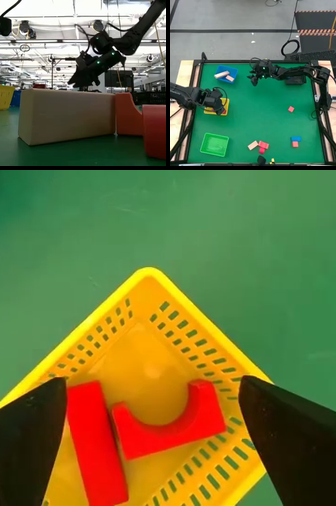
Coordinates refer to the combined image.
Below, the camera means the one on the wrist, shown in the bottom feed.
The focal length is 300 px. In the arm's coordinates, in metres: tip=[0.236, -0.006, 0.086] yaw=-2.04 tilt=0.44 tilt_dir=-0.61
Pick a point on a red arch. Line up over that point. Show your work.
Red arch: pixel (168, 427)
Going straight down, the gripper lands at: (131, 381)
Gap right in the picture ≈ 0.021 m
Gap up in the picture ≈ -0.028 m
Picture right, in the arm's axes = (cos(yaw), sin(yaw)) = (cos(-2.04), sin(-2.04)) = (-0.452, -0.892)
Picture up, in the arm's axes = (-sin(yaw), cos(yaw)) = (0.892, -0.452)
Move = gap right * picture right + gap up * picture up = 0.021 * (-0.452, -0.892) + (-0.028) * (0.892, -0.452) = (-0.034, -0.006) m
New position = tip + move = (0.236, -0.006) + (-0.034, -0.006) = (0.202, -0.012) m
Distance to move = sqrt((-0.034)^2 + (-0.006)^2) = 0.035 m
Lined up already (within 0.02 m)? 0.035 >= 0.02, so no
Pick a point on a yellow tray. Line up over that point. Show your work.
Yellow tray: pixel (151, 291)
Going straight down, the gripper lands at: (131, 381)
Gap right in the picture ≈ 0.007 m
Gap up in the picture ≈ 0.048 m
Picture right, in the arm's axes = (cos(yaw), sin(yaw)) = (cos(-2.04), sin(-2.04)) = (-0.452, -0.892)
Picture up, in the arm's axes = (-sin(yaw), cos(yaw)) = (0.892, -0.452)
Move = gap right * picture right + gap up * picture up = 0.007 * (-0.452, -0.892) + 0.048 * (0.892, -0.452) = (0.040, -0.028) m
New position = tip + move = (0.236, -0.006) + (0.040, -0.028) = (0.276, -0.034) m
Distance to move = sqrt(0.040^2 + (-0.028)^2) = 0.049 m
Lined up already (within 0.02 m)? 0.049 >= 0.02, so no
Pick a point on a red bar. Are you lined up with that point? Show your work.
Red bar: pixel (97, 449)
Going straight down, the gripper lands at: (131, 381)
Gap right in the picture ≈ -0.022 m
Gap up in the picture ≈ -0.041 m
Picture right, in the arm's axes = (cos(yaw), sin(yaw)) = (cos(-2.04), sin(-2.04)) = (-0.452, -0.892)
Picture up, in the arm's axes = (-sin(yaw), cos(yaw)) = (0.892, -0.452)
Move = gap right * picture right + gap up * picture up = -0.022 * (-0.452, -0.892) + (-0.041) * (0.892, -0.452) = (-0.027, 0.038) m
New position = tip + move = (0.236, -0.006) + (-0.027, 0.038) = (0.209, 0.032) m
Distance to move = sqrt((-0.027)^2 + 0.038^2) = 0.047 m
Lined up (within 0.02 m)? 0.047 >= 0.02, so no
